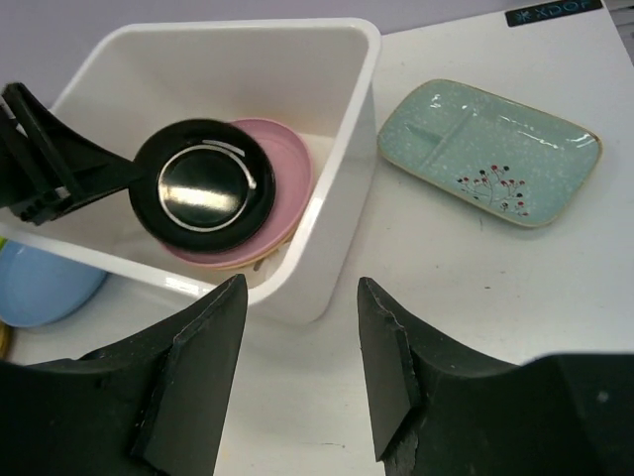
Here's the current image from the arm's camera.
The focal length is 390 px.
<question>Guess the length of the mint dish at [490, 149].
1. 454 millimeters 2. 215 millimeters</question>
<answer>2</answer>
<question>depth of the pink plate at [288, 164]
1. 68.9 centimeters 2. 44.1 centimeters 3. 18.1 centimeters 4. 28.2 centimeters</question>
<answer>2</answer>
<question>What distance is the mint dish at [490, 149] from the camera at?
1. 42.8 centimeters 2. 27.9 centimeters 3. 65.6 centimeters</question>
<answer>1</answer>
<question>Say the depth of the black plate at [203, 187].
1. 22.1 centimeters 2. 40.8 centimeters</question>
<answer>2</answer>
